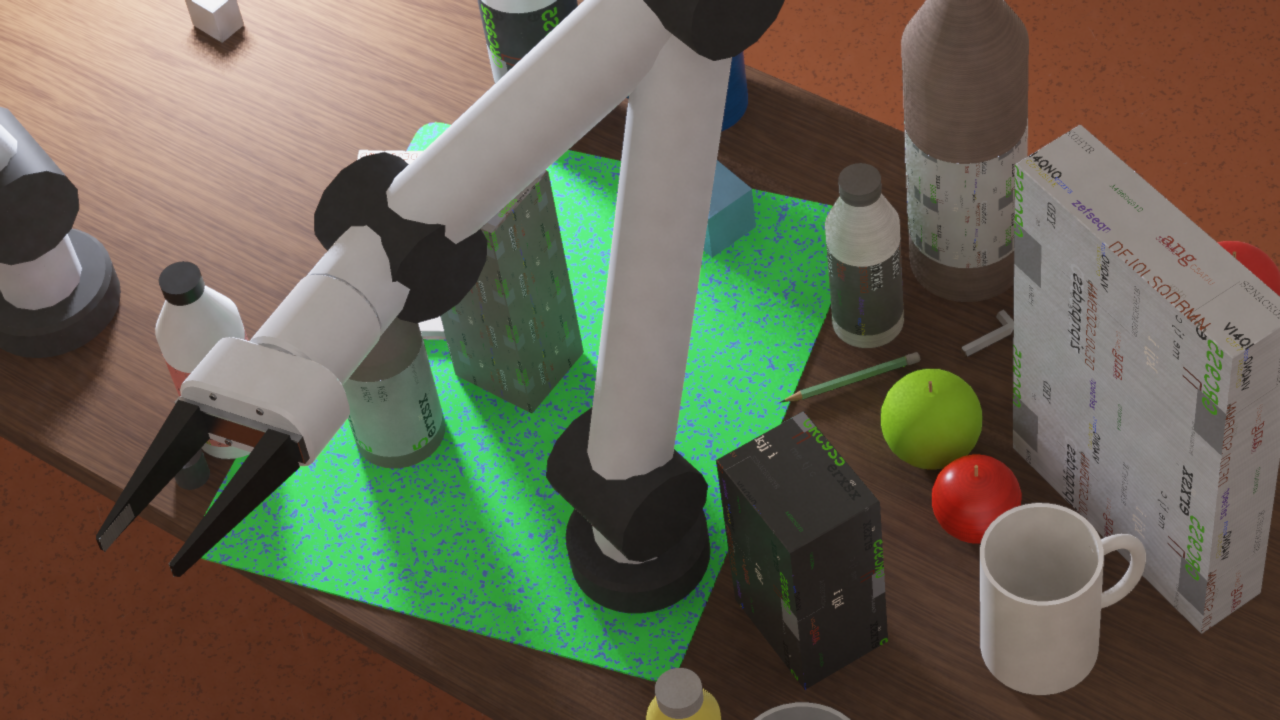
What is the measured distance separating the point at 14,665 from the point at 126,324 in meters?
0.69

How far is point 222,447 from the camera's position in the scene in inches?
78.28

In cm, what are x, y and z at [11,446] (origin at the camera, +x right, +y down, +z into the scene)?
(-66.1, 9.1, 282.8)

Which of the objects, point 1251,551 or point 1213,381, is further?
point 1251,551

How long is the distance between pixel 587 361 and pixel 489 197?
15.74 inches

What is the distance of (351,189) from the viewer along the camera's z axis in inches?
66.12

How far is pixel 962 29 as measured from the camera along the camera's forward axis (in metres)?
1.82

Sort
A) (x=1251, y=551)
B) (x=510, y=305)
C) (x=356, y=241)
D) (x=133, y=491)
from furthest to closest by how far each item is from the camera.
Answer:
1. (x=510, y=305)
2. (x=1251, y=551)
3. (x=356, y=241)
4. (x=133, y=491)

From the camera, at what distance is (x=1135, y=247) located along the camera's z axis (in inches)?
64.65

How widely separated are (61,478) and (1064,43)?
3.950 feet

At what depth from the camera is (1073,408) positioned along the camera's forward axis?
1.81m

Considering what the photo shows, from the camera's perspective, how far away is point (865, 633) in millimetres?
1820

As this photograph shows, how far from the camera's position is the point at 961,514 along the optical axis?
184.9 centimetres

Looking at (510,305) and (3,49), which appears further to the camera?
(3,49)

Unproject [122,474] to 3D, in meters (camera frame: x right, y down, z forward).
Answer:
(-0.386, 0.085, 2.003)

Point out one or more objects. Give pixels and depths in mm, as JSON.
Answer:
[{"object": "box", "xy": [1145, 374], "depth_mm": 1692}, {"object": "bottle", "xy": [864, 260], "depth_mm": 1923}]

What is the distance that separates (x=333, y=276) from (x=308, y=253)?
1.604ft

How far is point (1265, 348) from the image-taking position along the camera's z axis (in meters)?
1.60
